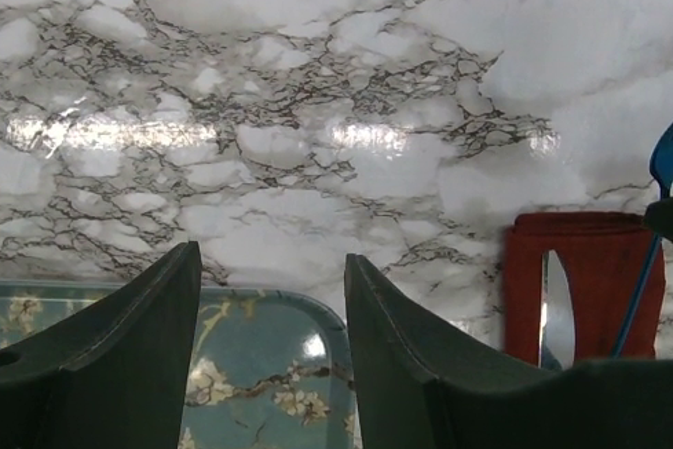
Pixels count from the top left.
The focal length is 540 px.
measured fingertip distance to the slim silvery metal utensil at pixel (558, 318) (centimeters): 22
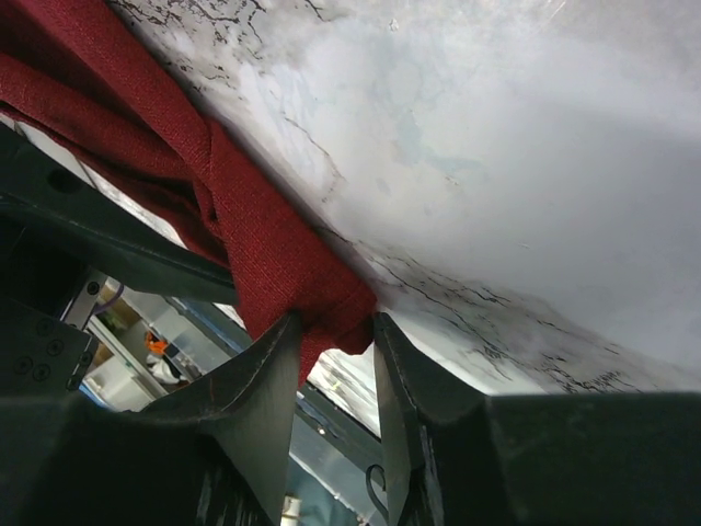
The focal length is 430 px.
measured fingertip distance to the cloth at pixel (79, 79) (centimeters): 13
